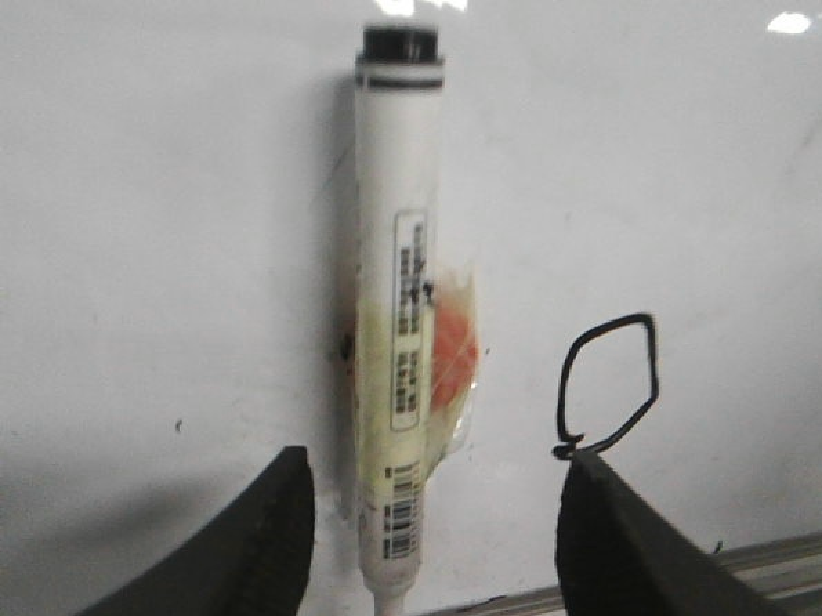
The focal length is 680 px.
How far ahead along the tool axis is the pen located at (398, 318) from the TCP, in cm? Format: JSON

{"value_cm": 2.4}

